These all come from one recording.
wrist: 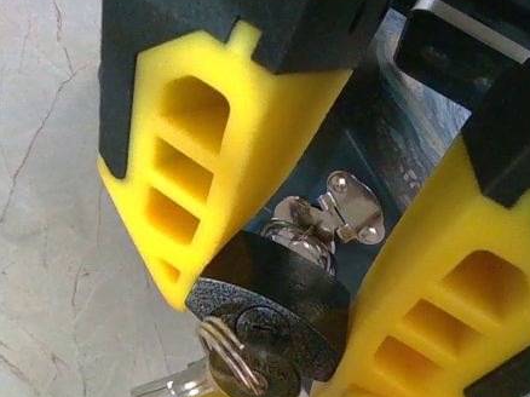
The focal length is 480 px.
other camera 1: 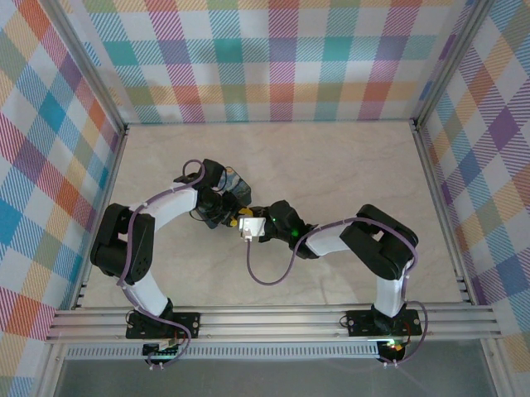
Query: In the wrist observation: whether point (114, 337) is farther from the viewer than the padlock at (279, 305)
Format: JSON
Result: {"result": true}
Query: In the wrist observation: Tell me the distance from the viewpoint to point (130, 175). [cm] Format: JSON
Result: {"result_cm": 7.4}
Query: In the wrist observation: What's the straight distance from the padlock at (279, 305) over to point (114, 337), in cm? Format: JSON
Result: {"result_cm": 7.8}
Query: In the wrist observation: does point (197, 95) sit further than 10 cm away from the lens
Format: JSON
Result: {"result": false}
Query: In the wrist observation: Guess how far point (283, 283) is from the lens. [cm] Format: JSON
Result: {"result_cm": 8.1}
